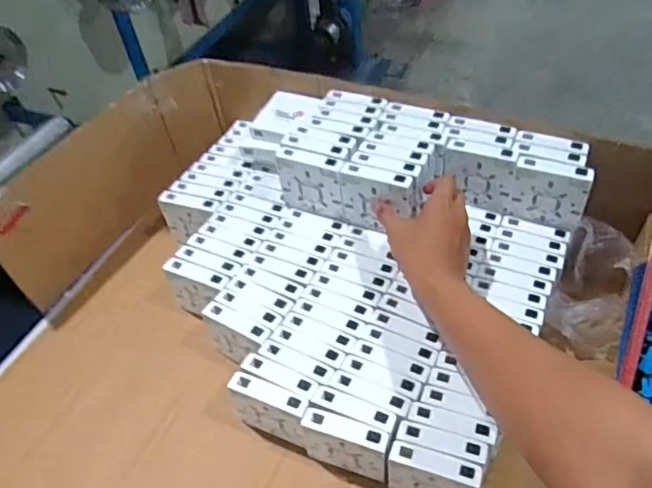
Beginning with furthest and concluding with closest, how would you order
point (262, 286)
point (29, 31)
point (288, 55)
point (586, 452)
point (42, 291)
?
point (288, 55), point (29, 31), point (42, 291), point (262, 286), point (586, 452)

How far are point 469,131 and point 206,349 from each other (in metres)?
0.417

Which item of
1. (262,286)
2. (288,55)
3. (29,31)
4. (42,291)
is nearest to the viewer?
(262,286)

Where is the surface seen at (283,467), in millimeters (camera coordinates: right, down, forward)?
(-45, 238, 593)

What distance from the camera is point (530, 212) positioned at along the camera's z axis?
67.0cm

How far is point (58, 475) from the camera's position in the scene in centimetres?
62.1

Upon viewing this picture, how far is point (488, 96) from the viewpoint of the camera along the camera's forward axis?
7.470 feet

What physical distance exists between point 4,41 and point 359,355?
0.922 m

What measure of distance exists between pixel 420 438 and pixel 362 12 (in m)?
2.060

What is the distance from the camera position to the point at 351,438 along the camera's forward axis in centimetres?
52.7

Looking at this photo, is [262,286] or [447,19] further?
[447,19]

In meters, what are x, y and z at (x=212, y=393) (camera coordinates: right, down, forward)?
(-0.131, 0.174, 0.655)

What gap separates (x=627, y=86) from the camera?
201.7cm

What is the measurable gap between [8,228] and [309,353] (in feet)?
1.288

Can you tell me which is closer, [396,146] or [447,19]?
[396,146]

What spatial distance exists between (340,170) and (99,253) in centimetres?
38.9

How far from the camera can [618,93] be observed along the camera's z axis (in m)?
2.052

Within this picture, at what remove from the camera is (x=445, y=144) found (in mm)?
659

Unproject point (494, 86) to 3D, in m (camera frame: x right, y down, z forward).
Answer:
(0.704, -0.656, 2.264)

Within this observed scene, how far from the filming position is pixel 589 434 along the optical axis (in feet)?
1.104

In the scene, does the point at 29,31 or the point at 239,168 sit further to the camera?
the point at 29,31

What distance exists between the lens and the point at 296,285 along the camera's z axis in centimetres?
64.9

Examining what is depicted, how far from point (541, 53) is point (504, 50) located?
16.1 cm
